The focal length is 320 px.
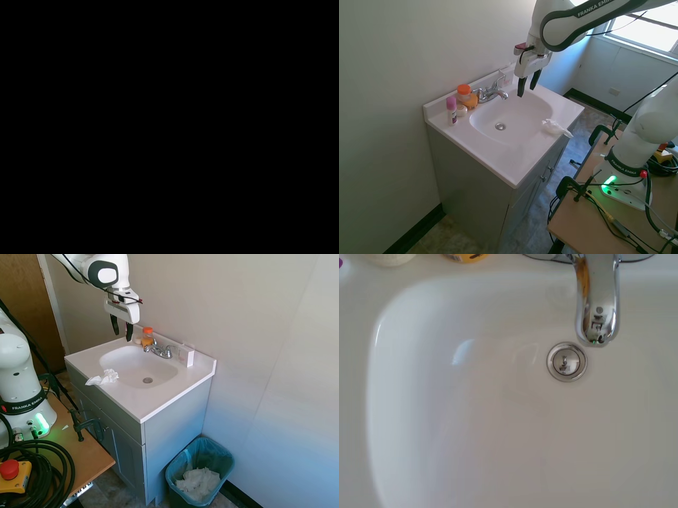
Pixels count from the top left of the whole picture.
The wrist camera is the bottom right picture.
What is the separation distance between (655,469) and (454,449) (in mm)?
271

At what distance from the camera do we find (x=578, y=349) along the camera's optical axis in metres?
0.45

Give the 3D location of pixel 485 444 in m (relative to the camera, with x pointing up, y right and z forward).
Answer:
(-0.085, -0.038, 0.437)

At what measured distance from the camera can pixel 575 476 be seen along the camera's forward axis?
0.43 meters

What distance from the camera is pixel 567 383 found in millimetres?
443

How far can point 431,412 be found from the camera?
1.426 ft

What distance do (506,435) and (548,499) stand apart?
101 millimetres

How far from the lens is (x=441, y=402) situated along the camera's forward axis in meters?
0.44

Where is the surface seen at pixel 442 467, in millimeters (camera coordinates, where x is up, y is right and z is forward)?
(-115, -96, 434)

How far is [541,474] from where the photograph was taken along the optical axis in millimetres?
431

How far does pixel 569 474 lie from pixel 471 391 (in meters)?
0.17

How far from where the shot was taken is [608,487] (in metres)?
0.43

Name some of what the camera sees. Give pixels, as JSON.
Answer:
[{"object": "drain", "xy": [566, 362]}]

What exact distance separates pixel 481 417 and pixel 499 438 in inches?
1.47

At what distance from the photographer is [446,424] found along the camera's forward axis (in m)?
0.44
